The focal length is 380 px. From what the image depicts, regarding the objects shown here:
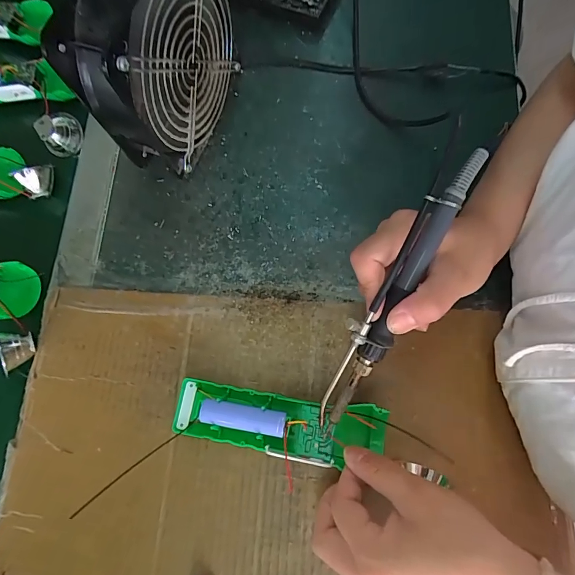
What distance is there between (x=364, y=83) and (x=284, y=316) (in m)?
0.245

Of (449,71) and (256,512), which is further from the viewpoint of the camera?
(449,71)

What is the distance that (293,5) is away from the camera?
0.364 meters

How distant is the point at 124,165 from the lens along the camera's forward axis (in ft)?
1.181

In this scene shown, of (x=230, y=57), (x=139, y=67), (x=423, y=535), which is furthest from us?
(x=230, y=57)

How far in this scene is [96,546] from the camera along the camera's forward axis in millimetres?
287

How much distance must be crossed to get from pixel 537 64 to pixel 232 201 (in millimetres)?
1257

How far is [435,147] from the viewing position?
0.352 meters

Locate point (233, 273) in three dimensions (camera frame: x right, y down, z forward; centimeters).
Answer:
(-4.9, -1.2, 34.0)

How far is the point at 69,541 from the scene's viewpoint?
0.288 meters

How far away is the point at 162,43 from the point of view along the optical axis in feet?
0.827

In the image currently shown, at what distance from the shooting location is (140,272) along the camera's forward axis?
0.343 metres

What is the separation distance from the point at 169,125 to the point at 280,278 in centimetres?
15.4

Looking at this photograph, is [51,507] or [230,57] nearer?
[51,507]

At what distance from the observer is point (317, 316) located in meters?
0.321

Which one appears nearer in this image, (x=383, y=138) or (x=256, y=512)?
(x=256, y=512)

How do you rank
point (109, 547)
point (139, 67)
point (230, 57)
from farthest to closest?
point (230, 57)
point (109, 547)
point (139, 67)

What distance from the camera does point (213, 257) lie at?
1.131 ft

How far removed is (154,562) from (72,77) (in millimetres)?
351

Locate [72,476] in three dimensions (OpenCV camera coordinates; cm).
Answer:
(-17.0, 15.0, 29.8)

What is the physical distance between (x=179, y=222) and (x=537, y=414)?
314mm

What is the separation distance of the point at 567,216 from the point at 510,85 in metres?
0.203

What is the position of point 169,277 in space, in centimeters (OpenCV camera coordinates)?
(-10.7, -0.9, 34.1)
